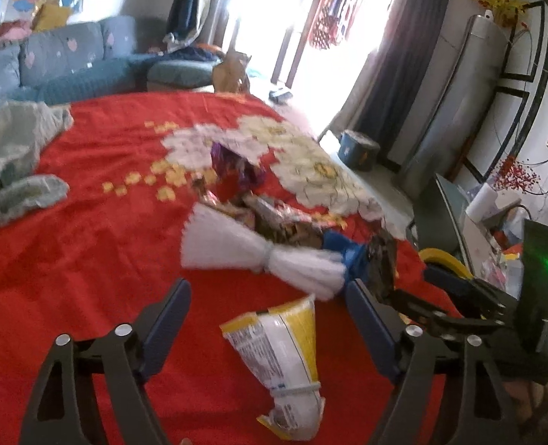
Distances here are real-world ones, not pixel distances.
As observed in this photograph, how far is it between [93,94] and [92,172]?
165.5 centimetres

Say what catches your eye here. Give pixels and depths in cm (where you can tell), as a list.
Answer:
- yellow-and-white snack bag (283,353): 13.0 cm
- red flowered cloth (80,238): 16.6 cm
- purple wrapper (233,165): 27.4 cm
- blue sofa (61,65)
- pale green garment (7,161)

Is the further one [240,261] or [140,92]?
[140,92]

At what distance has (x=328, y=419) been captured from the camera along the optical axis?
123 mm

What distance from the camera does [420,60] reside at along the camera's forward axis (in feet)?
4.30

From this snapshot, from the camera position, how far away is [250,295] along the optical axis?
0.19 meters

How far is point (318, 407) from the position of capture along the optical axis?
0.362 feet

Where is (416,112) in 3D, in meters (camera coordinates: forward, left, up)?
(1.616, -1.251, 0.958)

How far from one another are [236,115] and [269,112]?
10.1 centimetres

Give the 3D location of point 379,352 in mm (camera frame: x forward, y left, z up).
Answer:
(71, -39, -48)

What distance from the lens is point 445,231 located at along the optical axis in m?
0.84

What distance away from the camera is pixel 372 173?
1.86 m

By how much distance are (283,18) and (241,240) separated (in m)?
2.67

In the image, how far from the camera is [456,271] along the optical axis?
411mm

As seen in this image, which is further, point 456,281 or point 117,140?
point 117,140

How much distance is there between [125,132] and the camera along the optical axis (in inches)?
12.47

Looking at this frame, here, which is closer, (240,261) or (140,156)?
(240,261)

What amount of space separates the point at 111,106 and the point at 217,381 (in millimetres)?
549
